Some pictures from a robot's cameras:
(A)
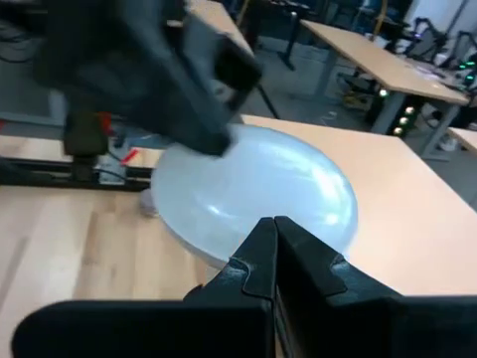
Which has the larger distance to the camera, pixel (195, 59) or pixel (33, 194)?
Pixel (33, 194).
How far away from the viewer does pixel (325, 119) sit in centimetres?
320.2 cm.
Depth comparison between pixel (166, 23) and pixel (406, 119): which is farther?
Pixel (406, 119).
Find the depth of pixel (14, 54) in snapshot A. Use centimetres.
215.5 cm.
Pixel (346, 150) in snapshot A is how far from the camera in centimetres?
115.0 cm.
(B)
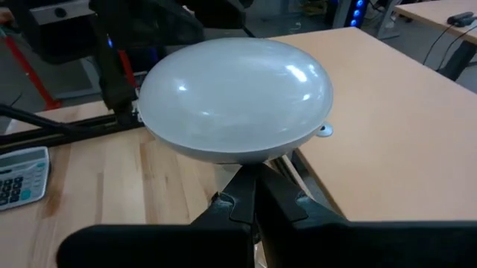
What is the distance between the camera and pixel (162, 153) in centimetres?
66.9 cm.
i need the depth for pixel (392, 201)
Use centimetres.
56.0 cm.
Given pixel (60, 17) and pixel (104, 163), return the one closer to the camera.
Pixel (60, 17).
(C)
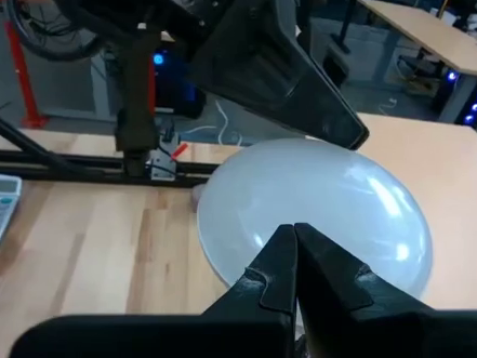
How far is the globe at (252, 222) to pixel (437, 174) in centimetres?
102.3 cm.
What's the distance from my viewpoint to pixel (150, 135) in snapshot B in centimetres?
71.6 cm.
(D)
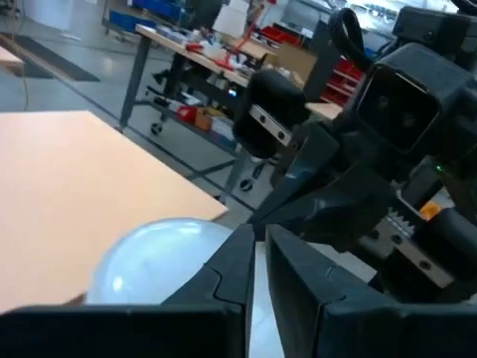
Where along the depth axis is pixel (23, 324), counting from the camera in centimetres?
3.4 cm.
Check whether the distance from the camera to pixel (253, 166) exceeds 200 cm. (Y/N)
Y.
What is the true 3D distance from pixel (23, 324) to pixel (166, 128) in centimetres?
326.6 cm.
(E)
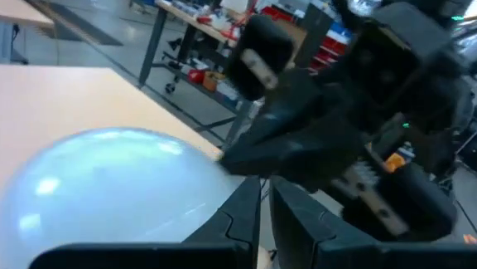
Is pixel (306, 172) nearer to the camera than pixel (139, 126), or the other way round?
Pixel (306, 172).
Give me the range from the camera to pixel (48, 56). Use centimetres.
240.1 cm.
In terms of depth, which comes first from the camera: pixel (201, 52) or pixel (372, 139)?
Pixel (372, 139).
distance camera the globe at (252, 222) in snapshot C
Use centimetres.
13.9 cm.
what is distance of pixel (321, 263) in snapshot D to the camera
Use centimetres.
7.5 cm.
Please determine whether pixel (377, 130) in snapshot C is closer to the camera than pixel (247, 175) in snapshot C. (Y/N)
N.
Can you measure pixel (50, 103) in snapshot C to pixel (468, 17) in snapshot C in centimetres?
372.6 cm.
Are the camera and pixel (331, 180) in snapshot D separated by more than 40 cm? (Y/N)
N.
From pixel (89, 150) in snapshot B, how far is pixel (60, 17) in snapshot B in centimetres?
59.8 cm.
